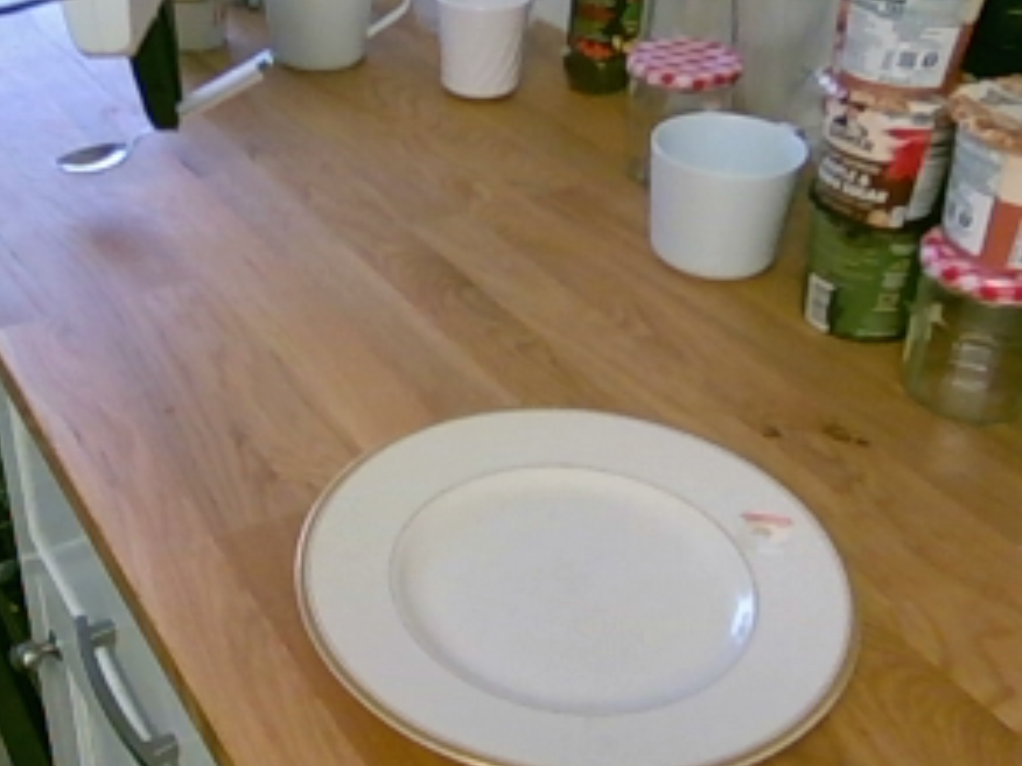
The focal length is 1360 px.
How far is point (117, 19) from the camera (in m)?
0.805
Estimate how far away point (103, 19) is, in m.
0.806
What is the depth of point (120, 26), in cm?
80.7
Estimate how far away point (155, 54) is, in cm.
90.7
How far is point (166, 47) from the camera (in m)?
0.920
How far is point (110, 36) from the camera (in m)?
0.812
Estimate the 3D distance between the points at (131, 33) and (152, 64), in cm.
9.6
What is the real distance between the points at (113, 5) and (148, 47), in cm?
10.3
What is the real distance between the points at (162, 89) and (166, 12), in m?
0.051
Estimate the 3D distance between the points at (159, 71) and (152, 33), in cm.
3.2
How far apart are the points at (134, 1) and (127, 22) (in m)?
0.025
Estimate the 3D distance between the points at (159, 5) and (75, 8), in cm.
10.8
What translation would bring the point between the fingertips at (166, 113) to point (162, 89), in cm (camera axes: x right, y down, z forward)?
0.2, -1.2, -3.0
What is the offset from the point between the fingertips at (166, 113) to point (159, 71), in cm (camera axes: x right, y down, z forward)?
0.1, -2.1, -4.1
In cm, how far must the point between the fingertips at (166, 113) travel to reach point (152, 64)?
5.2
